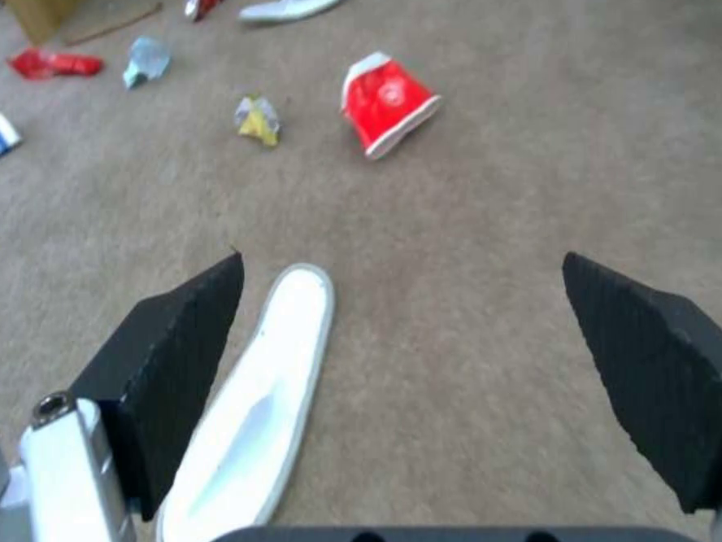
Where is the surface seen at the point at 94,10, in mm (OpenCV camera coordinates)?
(-787, -579, 1168)

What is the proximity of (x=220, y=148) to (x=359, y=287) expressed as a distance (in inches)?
14.20

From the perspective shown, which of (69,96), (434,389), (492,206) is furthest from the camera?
(69,96)

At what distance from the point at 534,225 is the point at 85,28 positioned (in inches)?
49.06

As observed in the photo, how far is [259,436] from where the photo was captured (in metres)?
0.375

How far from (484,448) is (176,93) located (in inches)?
30.60

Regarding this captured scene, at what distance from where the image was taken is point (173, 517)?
349 millimetres

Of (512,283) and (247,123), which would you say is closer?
(512,283)

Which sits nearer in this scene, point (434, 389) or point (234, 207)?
point (434, 389)

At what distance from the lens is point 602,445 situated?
0.345 meters

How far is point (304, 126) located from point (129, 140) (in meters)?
0.346

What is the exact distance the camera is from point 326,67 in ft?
2.521

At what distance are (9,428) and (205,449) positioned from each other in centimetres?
26.9

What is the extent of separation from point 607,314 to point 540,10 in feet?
2.670

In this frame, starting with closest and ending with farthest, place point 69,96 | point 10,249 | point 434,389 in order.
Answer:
point 434,389 → point 10,249 → point 69,96

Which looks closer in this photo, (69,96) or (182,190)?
(182,190)

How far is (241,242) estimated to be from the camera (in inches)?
21.82

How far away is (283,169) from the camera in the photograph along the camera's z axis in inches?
24.54

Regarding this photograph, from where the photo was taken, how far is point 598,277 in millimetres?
105

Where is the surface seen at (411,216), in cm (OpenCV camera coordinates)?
(6.8, -5.6, 52.7)

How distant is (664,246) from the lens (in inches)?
17.28

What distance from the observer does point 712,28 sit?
636 millimetres

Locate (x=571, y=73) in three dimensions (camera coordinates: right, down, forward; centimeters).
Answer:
(34.9, -24.6, 63.3)
